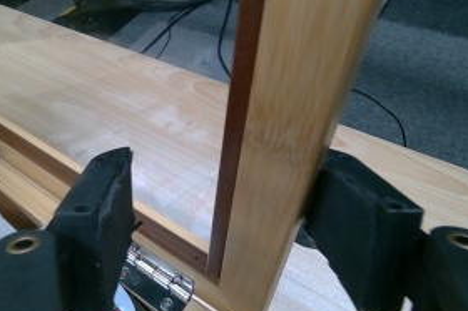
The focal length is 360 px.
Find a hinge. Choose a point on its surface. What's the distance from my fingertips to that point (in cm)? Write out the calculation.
Where the fingertips would meet: pixel (216, 168), depth ≈ 11.2 cm
Hinge: pixel (151, 276), depth ≈ 15.4 cm
Ahead = object depth - fingertip depth = 15.4 - 11.2 = 4.2 cm
Right of the fingertips ≈ -2.4 cm
Down from the fingertips ≈ 4.8 cm
Straight-line distance = √(ahead² + right² + down²) = √(4.2² + (-2.4)² + 4.8²) = 6.8 cm
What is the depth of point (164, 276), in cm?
15.2
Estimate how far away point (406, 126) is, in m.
1.093
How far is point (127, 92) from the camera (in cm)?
33.8
